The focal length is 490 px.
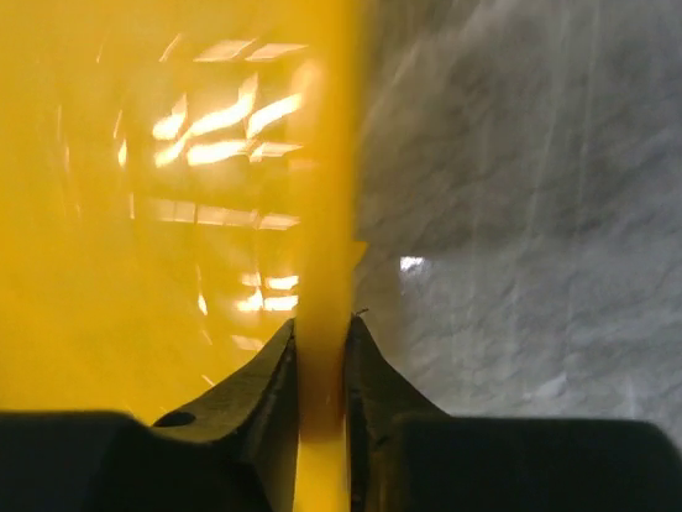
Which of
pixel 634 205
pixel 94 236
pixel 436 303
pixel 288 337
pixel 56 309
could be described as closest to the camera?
pixel 288 337

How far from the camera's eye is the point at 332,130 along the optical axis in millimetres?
157

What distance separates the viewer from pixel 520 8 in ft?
0.432

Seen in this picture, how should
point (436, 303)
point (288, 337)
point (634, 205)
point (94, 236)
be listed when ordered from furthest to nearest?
1. point (94, 236)
2. point (436, 303)
3. point (634, 205)
4. point (288, 337)

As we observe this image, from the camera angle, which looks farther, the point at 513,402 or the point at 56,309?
the point at 56,309

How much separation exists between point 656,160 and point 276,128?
0.377ft

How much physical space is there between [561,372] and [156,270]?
0.531 feet

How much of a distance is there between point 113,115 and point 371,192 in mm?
96

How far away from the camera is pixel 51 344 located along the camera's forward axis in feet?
0.765

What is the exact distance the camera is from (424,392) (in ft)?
0.633

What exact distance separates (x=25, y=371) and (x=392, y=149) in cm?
22.2

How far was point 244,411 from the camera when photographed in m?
0.078

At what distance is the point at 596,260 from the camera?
0.154 metres

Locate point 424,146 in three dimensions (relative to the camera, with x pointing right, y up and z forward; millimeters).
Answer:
(26, 34, 153)

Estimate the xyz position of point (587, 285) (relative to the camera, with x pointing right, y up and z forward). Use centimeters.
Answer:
(8.1, -1.0, 15.8)

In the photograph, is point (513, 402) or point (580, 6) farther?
point (513, 402)

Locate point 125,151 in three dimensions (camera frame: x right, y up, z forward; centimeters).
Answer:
(-7.9, 3.8, 17.8)

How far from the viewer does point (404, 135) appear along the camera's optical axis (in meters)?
0.153

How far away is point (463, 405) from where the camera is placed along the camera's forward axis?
19.1 cm

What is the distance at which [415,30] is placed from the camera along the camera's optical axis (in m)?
0.140

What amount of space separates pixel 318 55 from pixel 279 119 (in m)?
0.024

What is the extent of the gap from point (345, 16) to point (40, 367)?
0.730 feet

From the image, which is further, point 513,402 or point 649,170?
point 513,402
